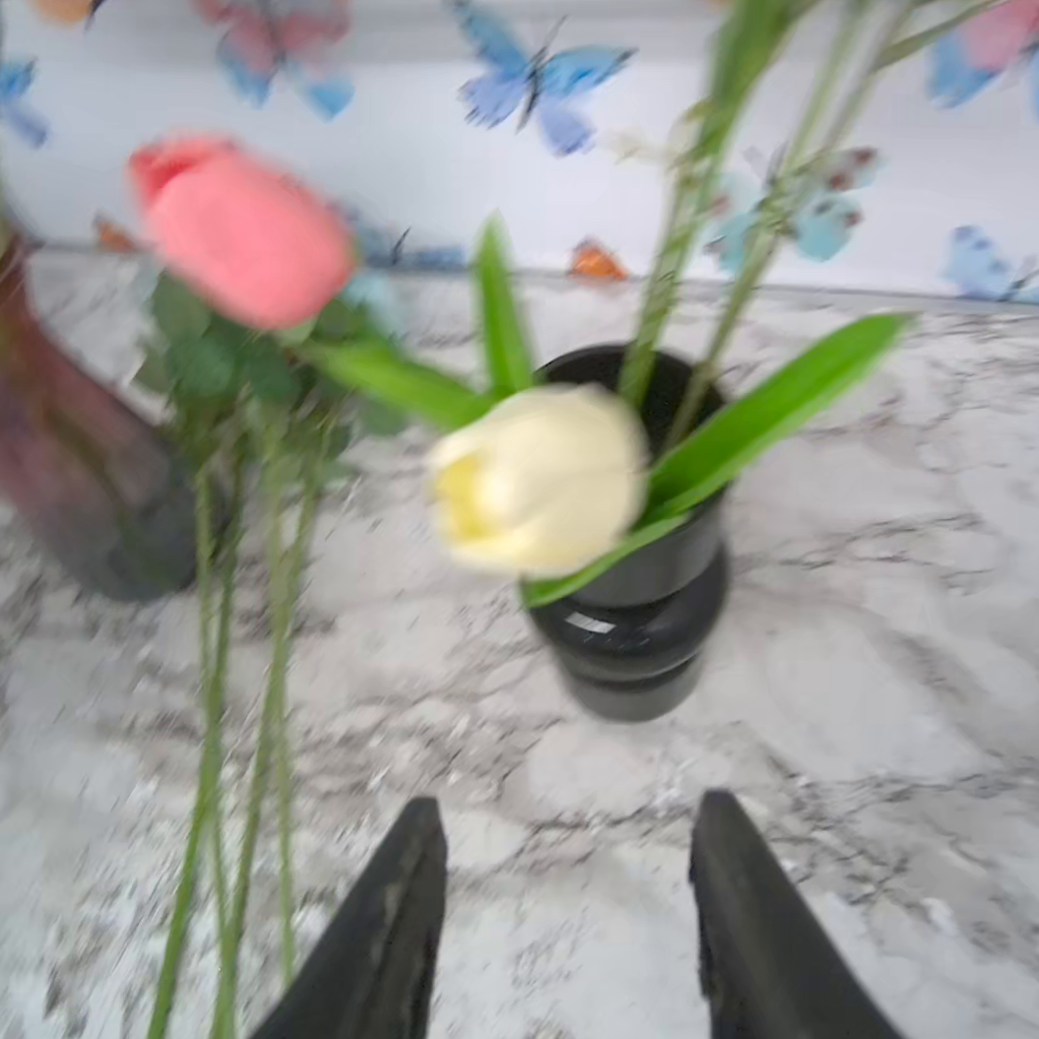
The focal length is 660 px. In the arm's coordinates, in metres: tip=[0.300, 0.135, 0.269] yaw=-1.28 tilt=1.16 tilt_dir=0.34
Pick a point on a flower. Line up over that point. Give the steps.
Flower: pixel (253, 239)
Spot straight below the gripper: (613, 985)
Gap right in the picture ≈ -0.062 m
Gap up in the picture ≈ 0.101 m
Picture right, in the arm's axes = (cos(yaw), sin(yaw)) = (cos(-1.28), sin(-1.28)) = (0.287, -0.958)
Picture up, in the arm's axes = (-sin(yaw), cos(yaw)) = (0.958, 0.287)
Move = gap right × picture right + gap up × picture up = -0.062 × (0.287, -0.958) + 0.101 × (0.958, 0.287) = (0.079, 0.088) m
Goal = tip + move = (0.300, 0.135) + (0.079, 0.088) = (0.379, 0.223) m
Distance to move = √(0.079² + 0.088²) = 0.118 m
Lined up to begin with (within 0.02 m)? 0.118 ≥ 0.02, so no
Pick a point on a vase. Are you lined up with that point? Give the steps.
Vase: pixel (69, 453)
Spot straight below the gripper: (613, 985)
Gap right in the picture ≈ -0.276 m
Gap up in the picture ≈ 0.205 m
Picture right, in the arm's axes = (cos(yaw), sin(yaw)) = (cos(-1.28), sin(-1.28)) = (0.287, -0.958)
Picture up, in the arm's axes = (-sin(yaw), cos(yaw)) = (0.958, 0.287)
Move = gap right × picture right + gap up × picture up = -0.276 × (0.287, -0.958) + 0.205 × (0.958, 0.287) = (0.117, 0.323) m
Goal = tip + move = (0.300, 0.135) + (0.117, 0.323) = (0.417, 0.458) m
Distance to move = √(0.117² + 0.323²) = 0.344 m
Lined up (within 0.02 m)? 0.344 ≥ 0.02, so no
